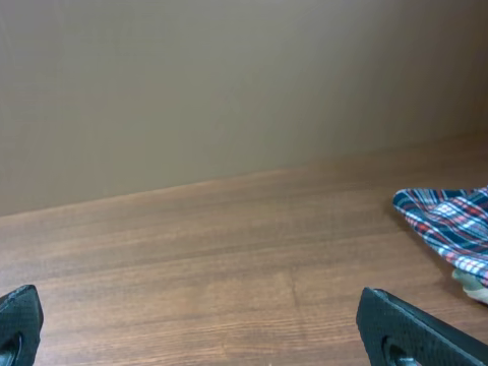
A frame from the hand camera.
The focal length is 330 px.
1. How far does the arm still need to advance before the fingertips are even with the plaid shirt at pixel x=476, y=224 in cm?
Approx. 24.7 centimeters.
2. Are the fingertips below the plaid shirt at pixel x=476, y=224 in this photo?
Yes.
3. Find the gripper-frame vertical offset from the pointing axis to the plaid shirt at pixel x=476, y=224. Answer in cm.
Down: 12.6 centimeters.
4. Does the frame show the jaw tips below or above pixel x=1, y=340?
Above.
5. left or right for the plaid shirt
Right.
